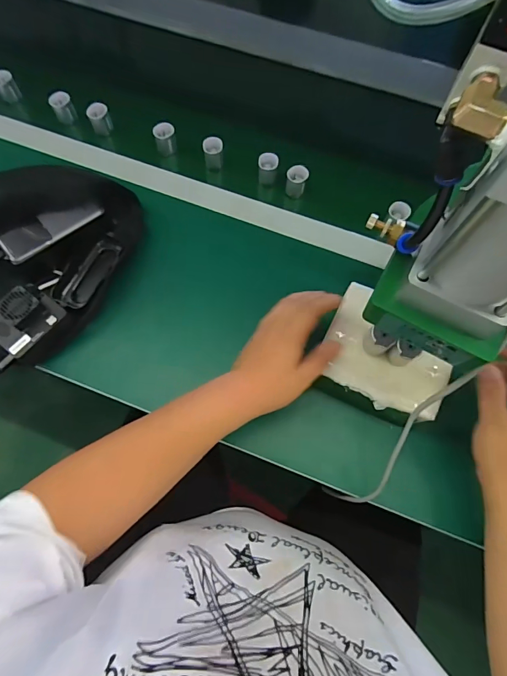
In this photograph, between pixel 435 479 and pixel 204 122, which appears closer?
pixel 435 479

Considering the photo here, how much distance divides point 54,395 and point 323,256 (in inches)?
47.48

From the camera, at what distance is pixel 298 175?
58.5 cm

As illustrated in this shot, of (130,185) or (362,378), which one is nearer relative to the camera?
(362,378)

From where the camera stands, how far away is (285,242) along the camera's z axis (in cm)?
58.8

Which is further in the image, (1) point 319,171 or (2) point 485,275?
(1) point 319,171

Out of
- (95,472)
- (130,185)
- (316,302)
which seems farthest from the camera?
(130,185)

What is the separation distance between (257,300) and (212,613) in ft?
1.361

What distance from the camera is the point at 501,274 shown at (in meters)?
0.244

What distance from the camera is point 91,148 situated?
0.638 m

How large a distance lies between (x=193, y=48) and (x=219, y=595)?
2.789ft

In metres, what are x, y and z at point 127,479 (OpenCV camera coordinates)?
(-0.122, 0.136, 0.381)

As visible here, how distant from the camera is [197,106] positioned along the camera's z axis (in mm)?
765

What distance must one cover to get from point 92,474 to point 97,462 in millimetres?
11

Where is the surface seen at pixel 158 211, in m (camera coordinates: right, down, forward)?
(-0.131, -0.175, 0.546)

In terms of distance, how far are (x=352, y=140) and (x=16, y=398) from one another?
127.8cm

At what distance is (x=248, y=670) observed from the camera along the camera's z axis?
9.07 inches

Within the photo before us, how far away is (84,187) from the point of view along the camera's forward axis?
0.530 m

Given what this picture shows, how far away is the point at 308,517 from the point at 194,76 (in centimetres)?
87.9

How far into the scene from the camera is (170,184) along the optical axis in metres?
0.589

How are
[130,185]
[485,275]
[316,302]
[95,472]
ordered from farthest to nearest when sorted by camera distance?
[130,185] > [316,302] > [95,472] > [485,275]

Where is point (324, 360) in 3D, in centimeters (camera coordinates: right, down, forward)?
(7.5, 2.4, 41.8)

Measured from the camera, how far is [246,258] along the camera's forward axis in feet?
1.914
